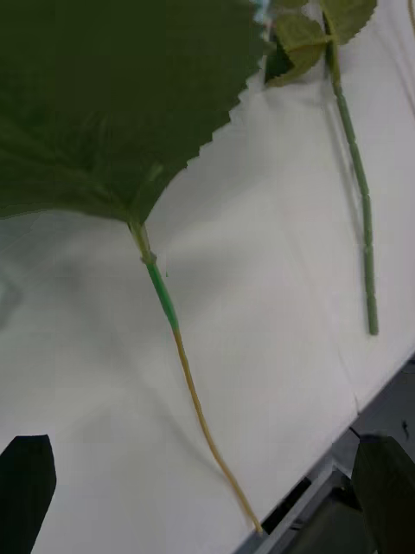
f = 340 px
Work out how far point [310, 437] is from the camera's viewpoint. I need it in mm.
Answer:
The range from the camera to point [310, 437] is 213 mm.
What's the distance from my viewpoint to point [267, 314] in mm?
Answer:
The depth of point [267, 314] is 195 mm.
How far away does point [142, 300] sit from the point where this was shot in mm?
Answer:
In camera coordinates, point [142, 300] has a depth of 161 mm.
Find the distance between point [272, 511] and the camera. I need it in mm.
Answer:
The distance between the camera and point [272, 511] comes out to 200 mm.
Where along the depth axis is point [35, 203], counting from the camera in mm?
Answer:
From where the picture was taken, point [35, 203] is about 136 mm away.
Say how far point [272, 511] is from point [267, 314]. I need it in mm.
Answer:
Measured in 3D, the distance from point [272, 511] to point [267, 314] is 118 mm.
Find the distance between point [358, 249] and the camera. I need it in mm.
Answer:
The estimated depth of point [358, 249] from the camera is 232 mm.
